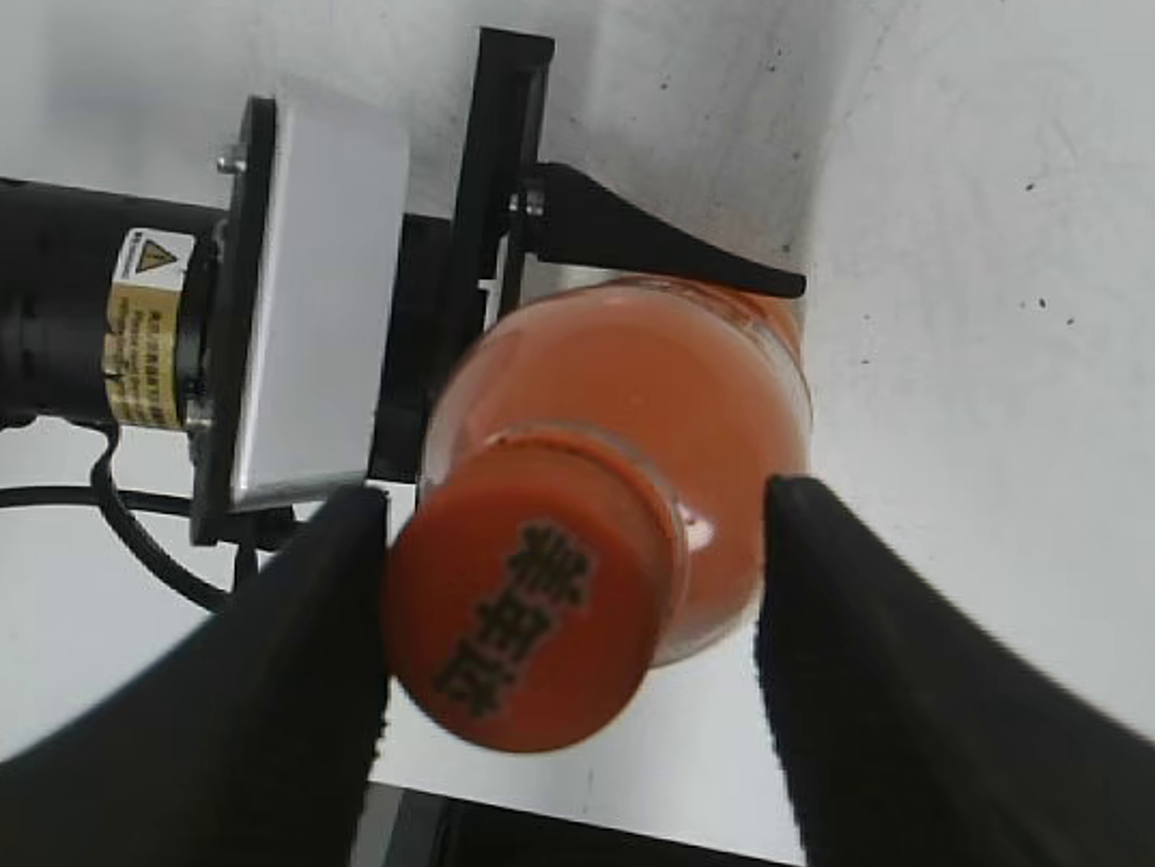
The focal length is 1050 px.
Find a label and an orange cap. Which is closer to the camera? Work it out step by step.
Label: at (151, 263), depth ≈ 24.4 cm
Orange cap: at (530, 577), depth ≈ 10.8 cm
Compare the depths: 10.8 < 24.4
Answer: orange cap
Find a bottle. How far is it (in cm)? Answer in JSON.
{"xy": [558, 532], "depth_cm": 10.8}
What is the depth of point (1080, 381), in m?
0.321
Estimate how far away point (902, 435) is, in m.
0.330
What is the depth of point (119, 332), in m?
0.242
